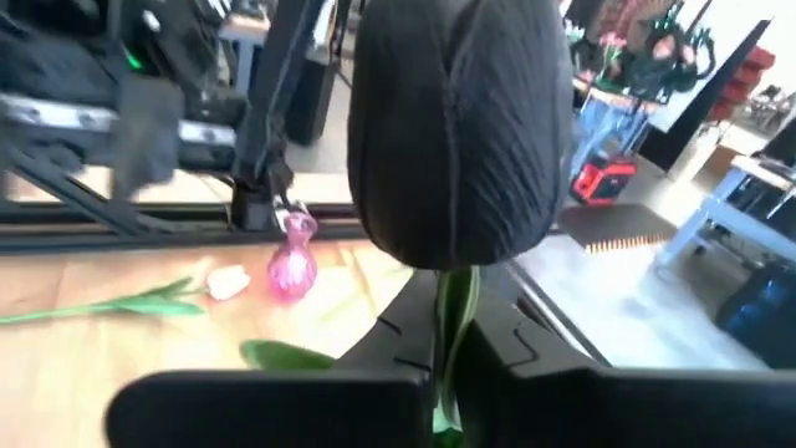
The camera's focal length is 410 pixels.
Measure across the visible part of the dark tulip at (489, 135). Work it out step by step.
True span ≈ 4.2 cm
Edges: (348, 135), (571, 135)
Span in pixels = 571 - 348 = 223 px
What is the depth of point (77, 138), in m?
0.204
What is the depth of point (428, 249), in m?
0.080
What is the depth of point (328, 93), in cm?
260.1
